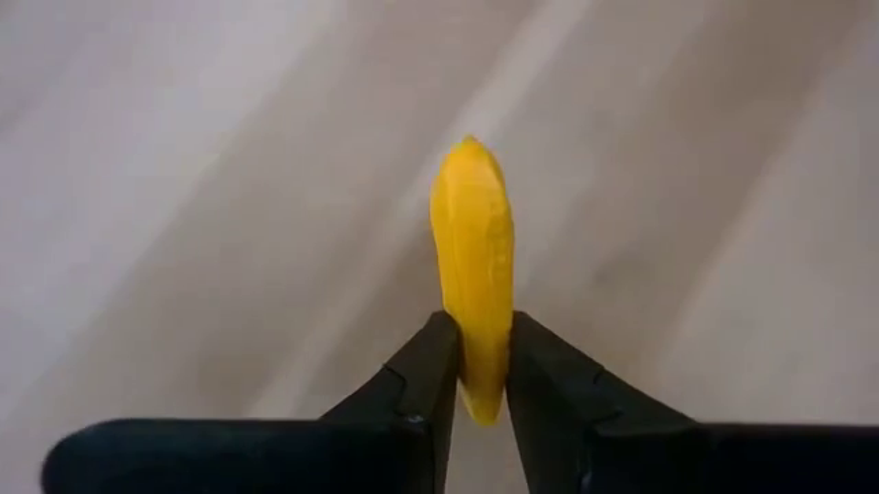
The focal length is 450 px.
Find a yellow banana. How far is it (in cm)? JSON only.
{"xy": [471, 217], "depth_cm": 9.3}
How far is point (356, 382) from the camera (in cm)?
12.4
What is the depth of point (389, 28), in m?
0.130
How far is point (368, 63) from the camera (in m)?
0.128
